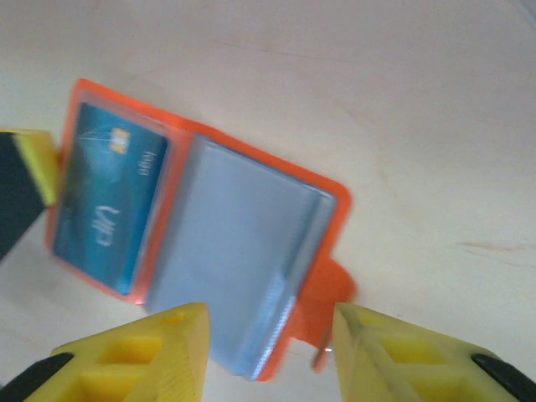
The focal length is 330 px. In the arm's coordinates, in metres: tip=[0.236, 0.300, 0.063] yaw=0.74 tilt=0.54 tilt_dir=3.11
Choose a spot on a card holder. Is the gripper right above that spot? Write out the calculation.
Card holder: pixel (335, 289)
Spot straight below the gripper: (315, 271)
Error right in the picture ≈ 0.008 m
Error up in the picture ≈ -0.007 m
Picture right, in the arm's axes = (cos(yaw), sin(yaw)) = (cos(0.74), sin(0.74)) = (0.738, 0.674)
Picture up, in the arm's axes = (-sin(yaw), cos(yaw)) = (-0.674, 0.738)
Move = error right × picture right + error up × picture up = 0.008 × (0.738, 0.674) + (-0.007) × (-0.674, 0.738) = (0.011, 0.000) m
New position = tip + move = (0.236, 0.300) + (0.011, 0.000) = (0.247, 0.300) m
Distance to move = √(0.011² + 0.000²) = 0.011 m
Lined up (within 0.02 m)? 0.011 < 0.02, so yes
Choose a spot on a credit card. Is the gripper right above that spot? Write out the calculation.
Credit card: pixel (110, 208)
Spot straight below the gripper: (315, 271)
Error right in the picture ≈ -0.099 m
Error up in the picture ≈ 0.022 m
Picture right, in the arm's axes = (cos(yaw), sin(yaw)) = (cos(0.74), sin(0.74)) = (0.738, 0.674)
Picture up, in the arm's axes = (-sin(yaw), cos(yaw)) = (-0.674, 0.738)
Move = error right × picture right + error up × picture up = -0.099 × (0.738, 0.674) + 0.022 × (-0.674, 0.738) = (-0.088, -0.050) m
New position = tip + move = (0.236, 0.300) + (-0.088, -0.050) = (0.148, 0.250) m
Distance to move = √((-0.088)² + (-0.050)²) = 0.101 m
Lined up (within 0.02 m)? 0.101 ≥ 0.02, so no
